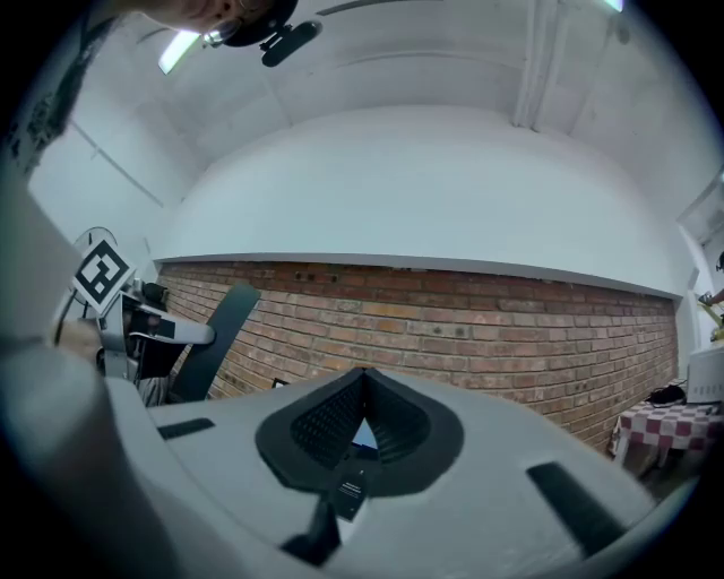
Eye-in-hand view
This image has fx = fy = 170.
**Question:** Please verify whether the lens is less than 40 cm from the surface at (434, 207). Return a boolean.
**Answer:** False

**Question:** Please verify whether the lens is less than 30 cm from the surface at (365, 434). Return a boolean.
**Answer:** False

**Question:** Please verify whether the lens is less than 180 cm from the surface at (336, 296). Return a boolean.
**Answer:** True

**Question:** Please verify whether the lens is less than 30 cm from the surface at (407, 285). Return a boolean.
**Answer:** False

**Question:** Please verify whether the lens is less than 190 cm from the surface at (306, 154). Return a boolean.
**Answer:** True

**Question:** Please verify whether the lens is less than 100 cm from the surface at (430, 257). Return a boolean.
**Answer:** True

